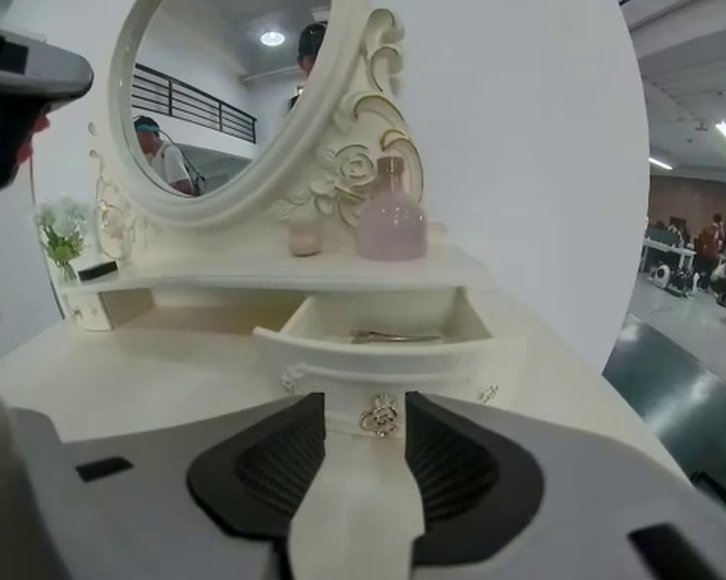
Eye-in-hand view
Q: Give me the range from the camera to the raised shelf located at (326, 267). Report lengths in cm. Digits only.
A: 22.5
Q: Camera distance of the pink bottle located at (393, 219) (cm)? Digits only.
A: 22.6
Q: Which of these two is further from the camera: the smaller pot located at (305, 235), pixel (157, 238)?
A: pixel (157, 238)
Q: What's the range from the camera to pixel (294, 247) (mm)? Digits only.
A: 272
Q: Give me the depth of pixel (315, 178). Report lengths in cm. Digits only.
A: 28.2
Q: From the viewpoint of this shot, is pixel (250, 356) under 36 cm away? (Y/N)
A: Y
